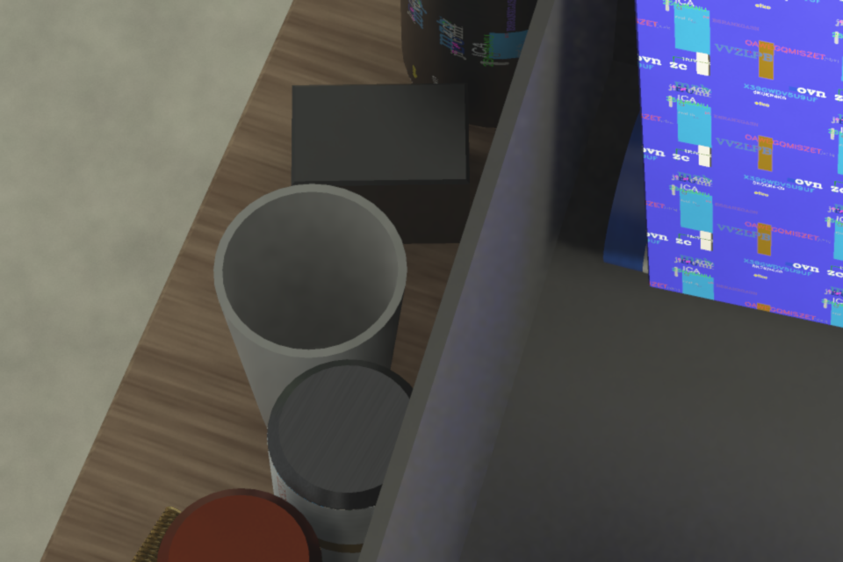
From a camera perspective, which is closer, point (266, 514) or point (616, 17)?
point (266, 514)

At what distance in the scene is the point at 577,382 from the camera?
4.016 ft

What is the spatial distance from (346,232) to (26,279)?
100.3 centimetres

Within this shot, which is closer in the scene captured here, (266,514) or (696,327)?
(266,514)

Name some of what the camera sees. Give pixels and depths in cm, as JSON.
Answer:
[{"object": "can", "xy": [336, 448], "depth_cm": 107.1}, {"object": "cup", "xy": [309, 284], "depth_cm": 119.2}]

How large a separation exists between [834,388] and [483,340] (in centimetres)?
18.8

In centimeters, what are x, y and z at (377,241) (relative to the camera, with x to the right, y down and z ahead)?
(-1.5, -1.4, 114.7)

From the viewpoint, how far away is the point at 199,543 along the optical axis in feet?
3.469

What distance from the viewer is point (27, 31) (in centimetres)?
221.5

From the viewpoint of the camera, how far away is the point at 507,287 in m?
1.120

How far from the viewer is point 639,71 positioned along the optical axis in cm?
105.6

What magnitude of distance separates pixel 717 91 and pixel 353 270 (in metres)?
0.181

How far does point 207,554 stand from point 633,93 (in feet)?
1.021

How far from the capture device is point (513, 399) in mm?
1221

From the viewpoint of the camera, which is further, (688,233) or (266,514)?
(688,233)

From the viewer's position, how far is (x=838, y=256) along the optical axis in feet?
3.660

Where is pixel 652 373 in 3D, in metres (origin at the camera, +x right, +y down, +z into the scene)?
(0.085, 0.034, 1.225)

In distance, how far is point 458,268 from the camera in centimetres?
100.3
